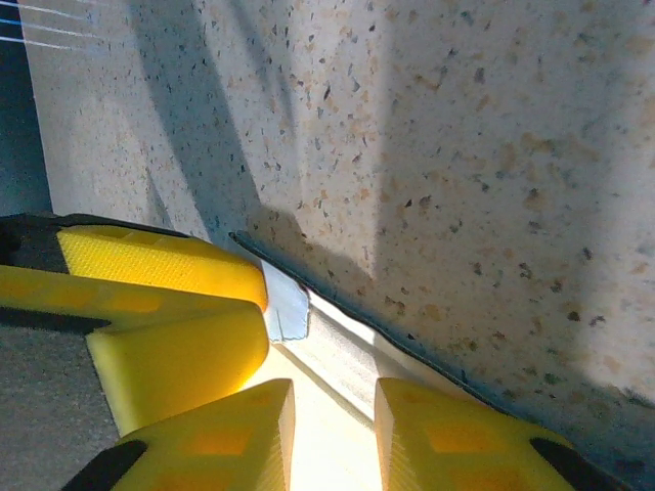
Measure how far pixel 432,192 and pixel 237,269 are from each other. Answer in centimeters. Around 7 cm
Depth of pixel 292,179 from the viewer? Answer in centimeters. Around 11 cm
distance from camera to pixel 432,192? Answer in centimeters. Around 8 cm
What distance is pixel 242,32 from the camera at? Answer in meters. Around 0.12 m
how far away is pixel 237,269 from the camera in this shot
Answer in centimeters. Around 12 cm
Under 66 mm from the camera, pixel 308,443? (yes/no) No
